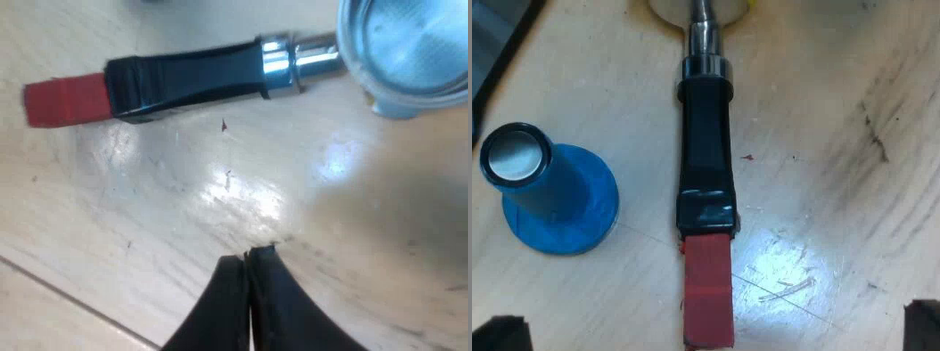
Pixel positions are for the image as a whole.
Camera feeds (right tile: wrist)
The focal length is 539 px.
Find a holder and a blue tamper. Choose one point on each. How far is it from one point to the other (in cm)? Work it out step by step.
Holder: at (704, 153), depth ≈ 23.3 cm
Blue tamper: at (547, 192), depth ≈ 19.9 cm
Gap in the image plane ≈ 6.0 cm
Depth gap = 23.3 - 19.9 = 3.4 cm
Straight-line distance = √(gap in the image plane² + depth gap²) = √(6.0² + 3.4²) = 6.9 cm
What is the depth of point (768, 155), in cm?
25.8
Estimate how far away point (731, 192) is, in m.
0.230
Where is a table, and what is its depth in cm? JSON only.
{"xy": [860, 178], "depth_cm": 25.6}
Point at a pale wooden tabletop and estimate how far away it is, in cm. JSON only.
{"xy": [860, 223], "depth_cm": 25.3}
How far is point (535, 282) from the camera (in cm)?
24.7
